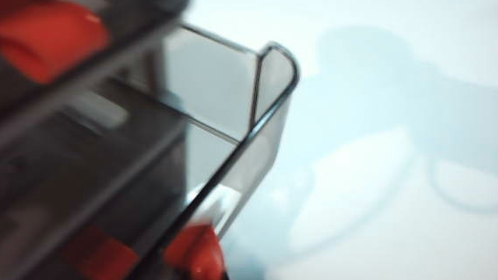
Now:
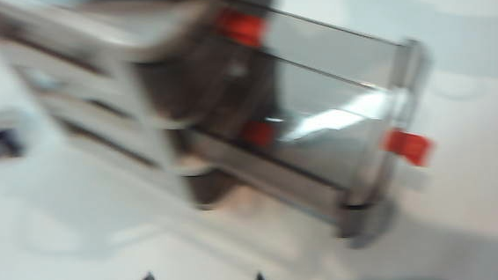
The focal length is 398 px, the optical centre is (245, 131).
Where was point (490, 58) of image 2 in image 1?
[485, 123]
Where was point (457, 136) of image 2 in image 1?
[451, 255]
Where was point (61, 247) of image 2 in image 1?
out of view
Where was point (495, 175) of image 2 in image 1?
out of view
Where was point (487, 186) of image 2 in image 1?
out of view
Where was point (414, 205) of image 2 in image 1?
out of view
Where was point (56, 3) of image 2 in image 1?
out of view
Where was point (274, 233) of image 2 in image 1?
out of view
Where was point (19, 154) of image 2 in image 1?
out of view
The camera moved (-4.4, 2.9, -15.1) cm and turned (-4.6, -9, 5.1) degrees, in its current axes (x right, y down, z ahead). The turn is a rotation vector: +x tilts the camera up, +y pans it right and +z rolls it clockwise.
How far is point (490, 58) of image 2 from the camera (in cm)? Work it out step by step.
Match in image 1: (485, 123)
Lens distortion: small
Without the rotation = (485, 123) rotated by (4.6, 9, -5.1) degrees = (579, 61)
Shift in x = 579 - 490 = 89 px
Pixels from centre = 579 - 245 = 334 px
Depth = (focal length × move right - pixels from centre × move ahead) / shift = (398 × (-4.4) - 334 × (-15.1)) / 89 = (-1751.2 - (-5043.4)) / 89 = 3292.2 / 89 = 37.0 cm
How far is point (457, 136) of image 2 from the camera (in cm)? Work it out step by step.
Match in image 1: (451, 255)
Lens distortion: small
Without the rotation = (451, 255) rotated by (4.6, 9, -5.1) degrees = (543, 209)
Shift in x = 543 - 457 = 86 px
Pixels from centre = 543 - 245 = 298 px
Depth = (focal length × move right - pixels from centre × move ahead) / shift = (398 × (-4.4) - 298 × (-15.1)) / 86 = (-1751.2 - (-4499.8)) / 86 = 2748.6 / 86 = 32.0 cm
